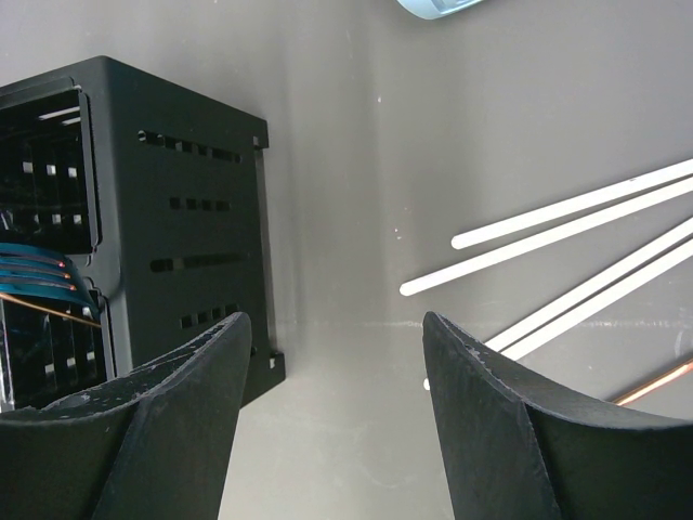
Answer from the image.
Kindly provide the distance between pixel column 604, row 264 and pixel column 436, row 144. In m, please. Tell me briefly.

0.116m or so.

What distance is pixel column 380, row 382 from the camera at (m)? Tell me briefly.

Close to 0.286m.

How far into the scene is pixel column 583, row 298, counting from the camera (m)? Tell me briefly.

Approximately 0.234m.

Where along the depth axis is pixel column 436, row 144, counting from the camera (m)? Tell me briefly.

Somewhere near 0.258m.

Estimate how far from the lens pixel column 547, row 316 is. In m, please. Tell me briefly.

It's roughly 0.241m from the lens.

